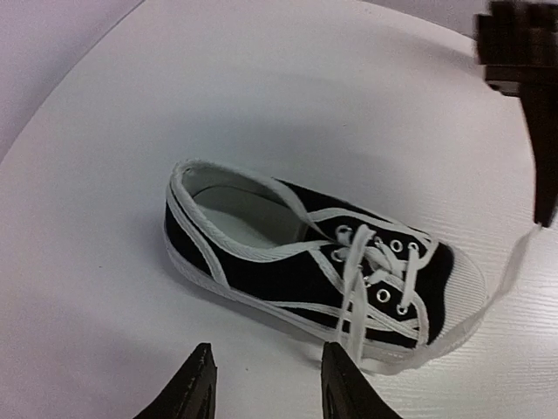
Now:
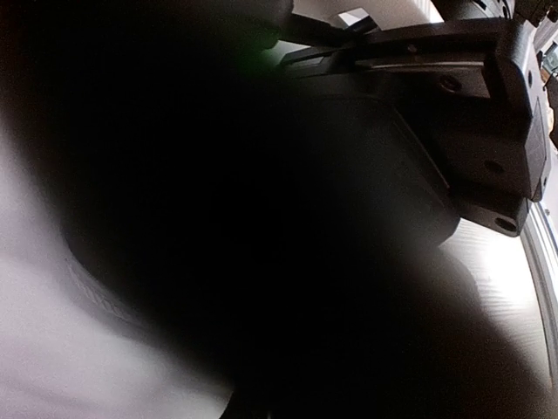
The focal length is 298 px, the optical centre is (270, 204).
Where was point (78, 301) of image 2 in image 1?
[164, 272]
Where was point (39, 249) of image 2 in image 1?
[139, 236]
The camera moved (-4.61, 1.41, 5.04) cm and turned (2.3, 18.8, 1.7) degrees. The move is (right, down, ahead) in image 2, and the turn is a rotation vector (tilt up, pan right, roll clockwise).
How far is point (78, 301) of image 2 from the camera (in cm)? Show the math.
In image 1: (164, 272)
Lens distortion: too large to triangulate
Depth ~ 12.4 cm
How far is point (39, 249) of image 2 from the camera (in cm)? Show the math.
In image 1: (139, 236)
Lens distortion: too large to triangulate
Depth ~ 12.9 cm
